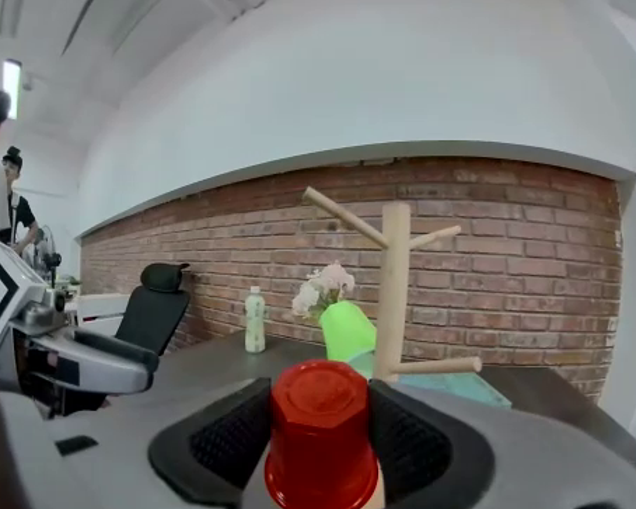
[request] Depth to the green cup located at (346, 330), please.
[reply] 19.4 cm.
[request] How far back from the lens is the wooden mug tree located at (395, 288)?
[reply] 14.9 cm.
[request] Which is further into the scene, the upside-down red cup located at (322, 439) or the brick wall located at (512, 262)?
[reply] The brick wall.
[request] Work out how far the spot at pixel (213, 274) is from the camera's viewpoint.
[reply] 100.5 cm.
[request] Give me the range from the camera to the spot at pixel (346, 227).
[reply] 76.2 cm.
